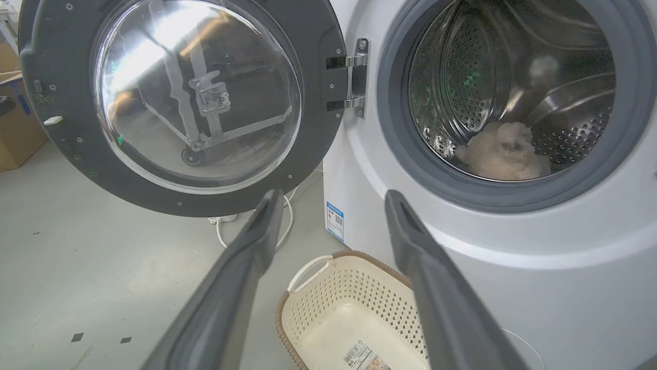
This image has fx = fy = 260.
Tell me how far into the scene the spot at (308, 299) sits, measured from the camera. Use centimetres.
Close to 53.3 centimetres.
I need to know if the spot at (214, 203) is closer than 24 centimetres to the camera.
no
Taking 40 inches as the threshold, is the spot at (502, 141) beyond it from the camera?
no
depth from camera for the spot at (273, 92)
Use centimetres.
It's roughly 36.2 centimetres from the lens.
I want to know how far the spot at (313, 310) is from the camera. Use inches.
22.0 inches from the camera.
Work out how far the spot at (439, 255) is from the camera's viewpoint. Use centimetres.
Maybe 7.6 centimetres.
